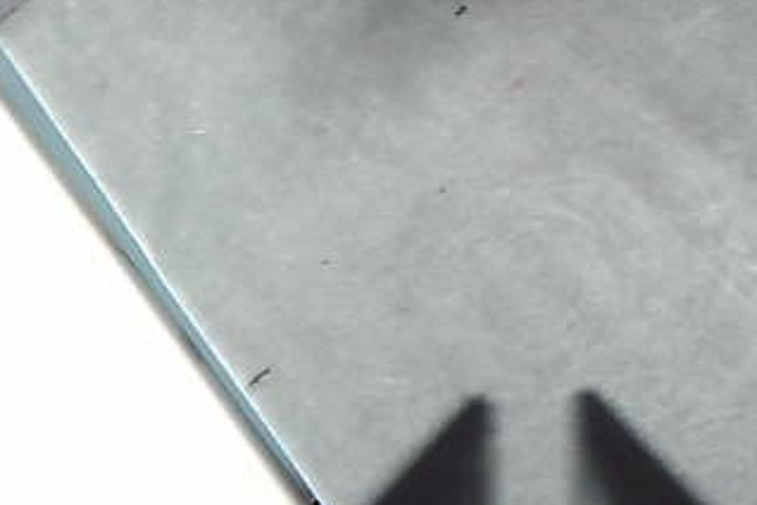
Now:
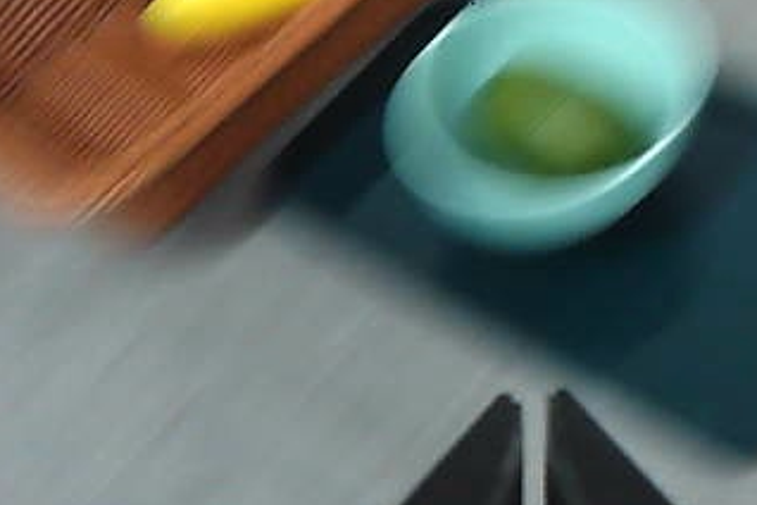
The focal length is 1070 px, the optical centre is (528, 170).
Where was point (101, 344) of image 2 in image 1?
out of view
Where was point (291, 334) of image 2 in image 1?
[638, 16]
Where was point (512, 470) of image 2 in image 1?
on the gripper
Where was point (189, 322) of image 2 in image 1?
out of view
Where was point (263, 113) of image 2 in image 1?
out of view
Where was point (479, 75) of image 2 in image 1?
out of view
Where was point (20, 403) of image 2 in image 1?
[353, 48]
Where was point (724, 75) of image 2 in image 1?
out of view
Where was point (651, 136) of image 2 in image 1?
out of view
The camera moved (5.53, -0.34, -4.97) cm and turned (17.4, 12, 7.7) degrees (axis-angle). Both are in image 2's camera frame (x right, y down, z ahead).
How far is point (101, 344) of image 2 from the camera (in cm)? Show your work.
In image 1: out of view, so can't triangulate
Depth by eye ≈ 45.7 cm
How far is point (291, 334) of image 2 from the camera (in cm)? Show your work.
In image 1: (638, 16)
Lens distortion: small
With the camera's turn undone = (638, 16) rotated by (-17.4, -12, -7.7) degrees = (412, 346)
Parallax in x = 412 - 291 = 121 px
Pixels from centre = 412 - 528 = -116 px
Depth = (focal length * move right - pixels from centre * move ahead) / parallax = (1070 * 5.53 - (-116) * (-4.97)) / 121 = (5917.1 - 576.52) / 121 = 5340.58 / 121 = 44.1 cm
